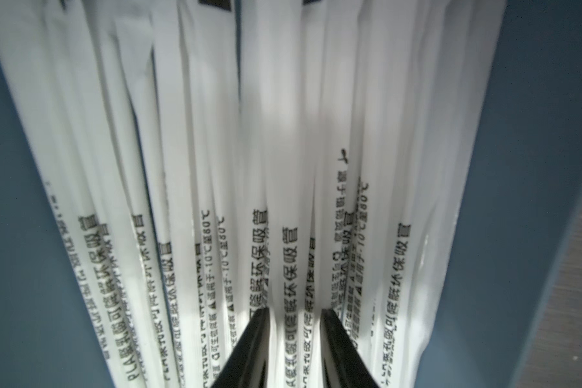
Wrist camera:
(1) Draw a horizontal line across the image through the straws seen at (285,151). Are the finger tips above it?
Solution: No
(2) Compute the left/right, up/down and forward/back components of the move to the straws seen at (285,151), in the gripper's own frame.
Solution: 0.7 cm left, 6.6 cm up, 1.4 cm forward
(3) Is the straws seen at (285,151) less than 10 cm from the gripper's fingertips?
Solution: Yes
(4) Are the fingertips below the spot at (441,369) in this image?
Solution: No
